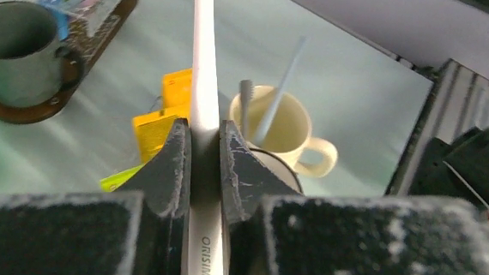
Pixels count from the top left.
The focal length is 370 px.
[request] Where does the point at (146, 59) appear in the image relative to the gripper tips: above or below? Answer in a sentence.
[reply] In the image, the point at (146, 59) is above the gripper tips.
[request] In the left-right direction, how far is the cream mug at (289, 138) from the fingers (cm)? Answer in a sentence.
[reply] Measured left/right from the fingertips, the cream mug at (289, 138) sits 8.6 centimeters right.
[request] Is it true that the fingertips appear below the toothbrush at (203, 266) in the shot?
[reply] No.
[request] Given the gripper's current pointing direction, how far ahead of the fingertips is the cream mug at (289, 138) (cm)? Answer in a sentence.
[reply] Along the gripper's pointing direction, the cream mug at (289, 138) lies ahead of the fingertips by 14.0 centimeters.
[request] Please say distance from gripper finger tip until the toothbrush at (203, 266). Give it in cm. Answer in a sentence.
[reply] The distance from the fingertips to the toothbrush at (203, 266) is 5.6 centimeters.
